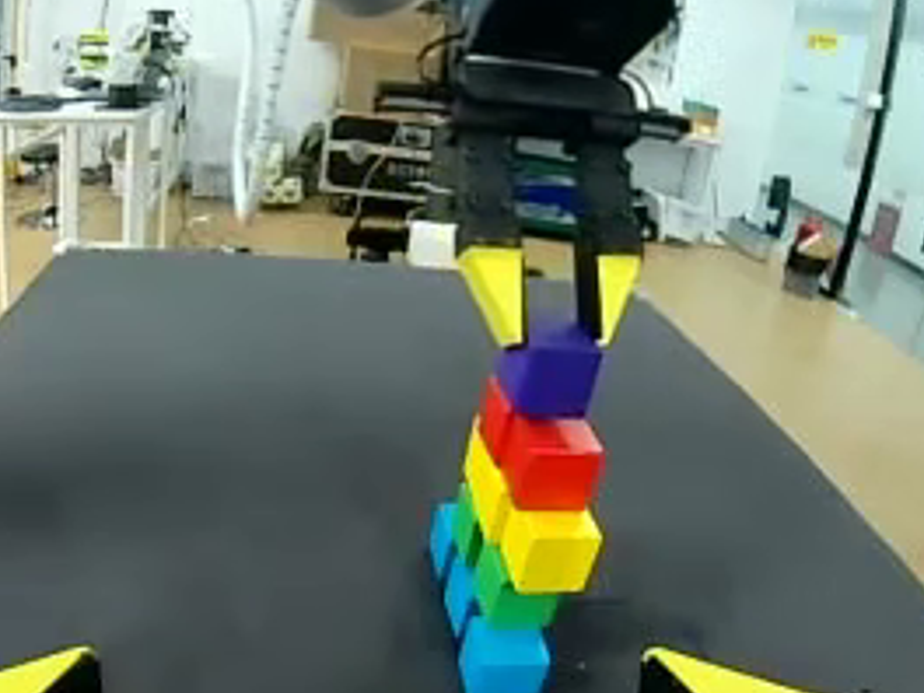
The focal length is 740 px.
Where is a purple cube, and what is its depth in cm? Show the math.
Position in the image: (551, 376)
Edge pixels: (549, 327), (549, 418)
Apparent size = 418 - 327 = 91 px
True size ~ 3.6 cm
Distance from the camera = focal length * true size / apparent size = 740 * 3.6 / 91 = 29.3 cm
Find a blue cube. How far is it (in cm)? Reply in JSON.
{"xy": [502, 663], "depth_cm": 29.6}
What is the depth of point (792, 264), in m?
3.965
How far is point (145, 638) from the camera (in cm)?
31.4
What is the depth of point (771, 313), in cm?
347.4
